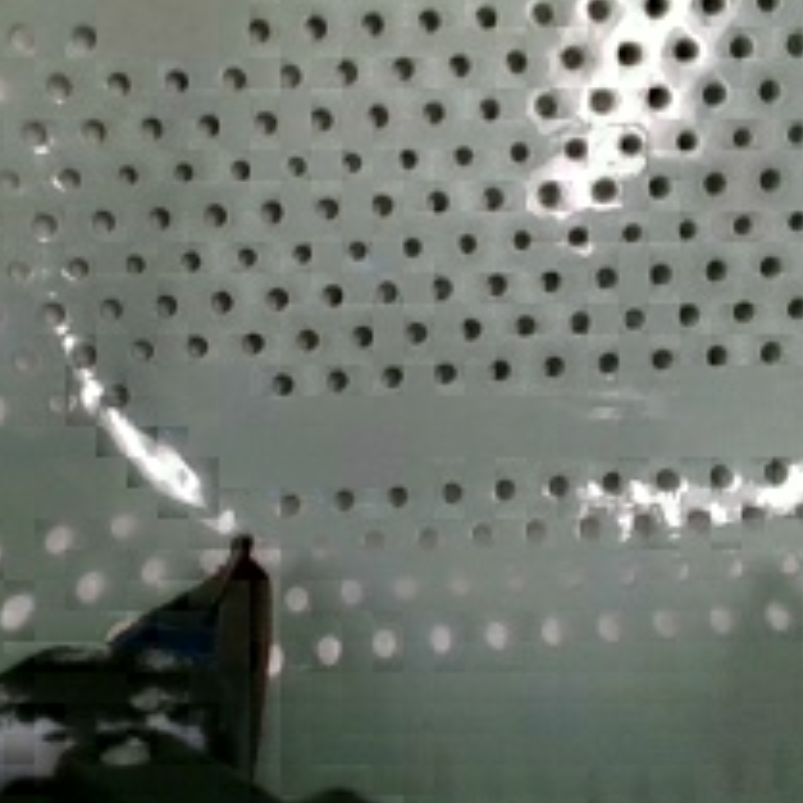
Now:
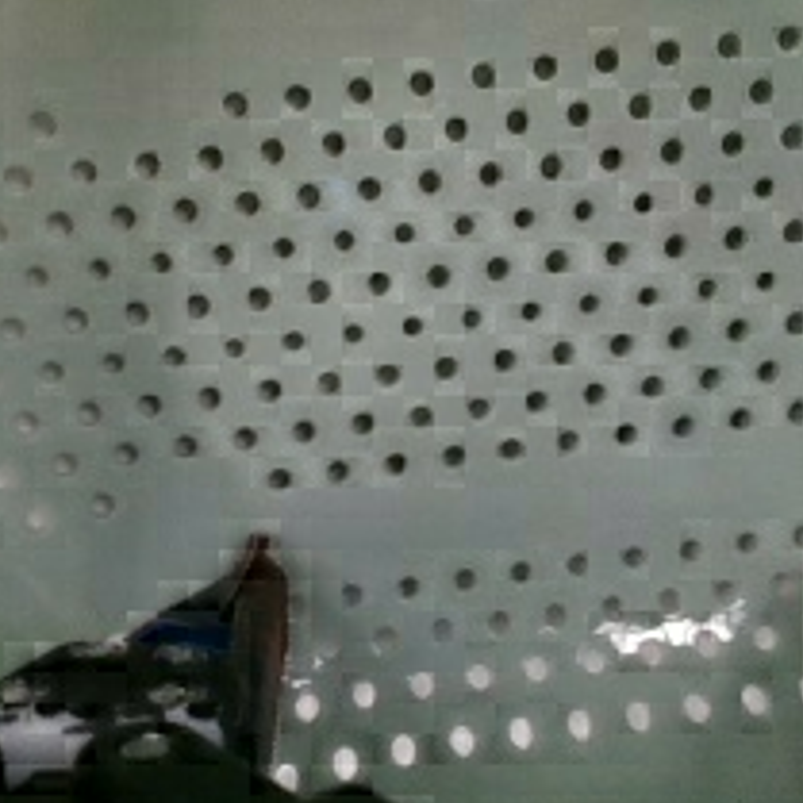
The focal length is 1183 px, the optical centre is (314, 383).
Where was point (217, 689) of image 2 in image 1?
on the gripper
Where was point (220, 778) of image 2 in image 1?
on the gripper
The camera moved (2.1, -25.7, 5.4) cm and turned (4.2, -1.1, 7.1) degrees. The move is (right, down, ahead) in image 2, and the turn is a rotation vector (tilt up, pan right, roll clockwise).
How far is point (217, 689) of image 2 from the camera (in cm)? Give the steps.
Match in image 1: it moves with the camera, so can't triangulate
Depth by eye ≈ 11.6 cm
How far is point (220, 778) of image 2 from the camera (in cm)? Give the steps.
Match in image 1: it moves with the camera, so can't triangulate
Depth by eye ≈ 10.0 cm
